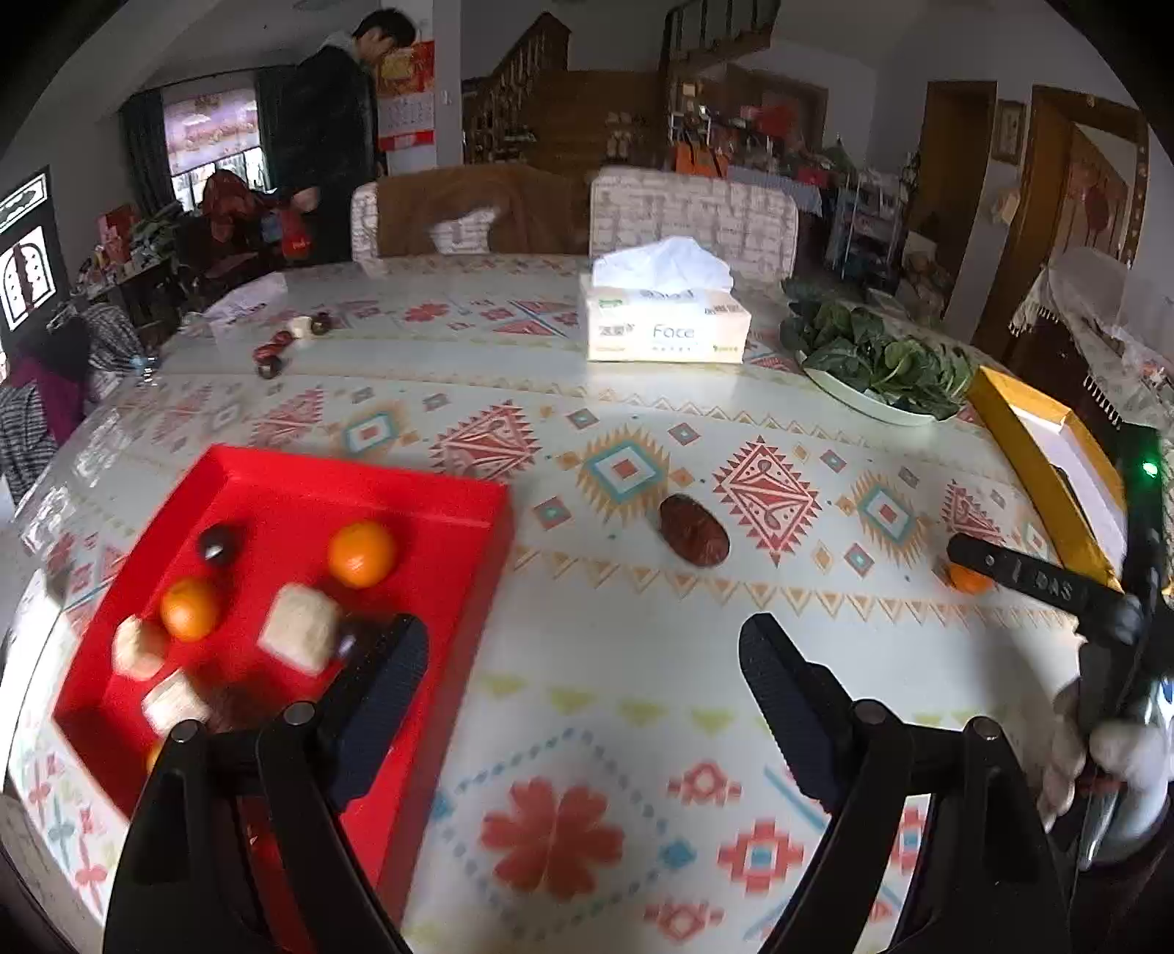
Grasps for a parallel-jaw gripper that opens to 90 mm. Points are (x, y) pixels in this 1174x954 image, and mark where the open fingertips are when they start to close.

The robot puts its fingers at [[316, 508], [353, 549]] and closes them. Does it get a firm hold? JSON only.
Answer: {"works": false, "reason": "finger_hits_object"}

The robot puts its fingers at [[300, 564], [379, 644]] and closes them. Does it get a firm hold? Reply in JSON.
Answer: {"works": false, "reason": "slips"}

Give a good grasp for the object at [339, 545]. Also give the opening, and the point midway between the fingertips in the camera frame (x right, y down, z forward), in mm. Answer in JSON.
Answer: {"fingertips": [[326, 596], [417, 541]], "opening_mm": 58, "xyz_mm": [-111, 38, 214]}

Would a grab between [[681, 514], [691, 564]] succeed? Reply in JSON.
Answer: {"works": false, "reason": "too_narrow"}

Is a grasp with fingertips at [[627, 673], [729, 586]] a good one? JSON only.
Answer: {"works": false, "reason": "misses"}

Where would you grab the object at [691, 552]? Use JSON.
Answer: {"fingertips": [[674, 487], [699, 599]]}

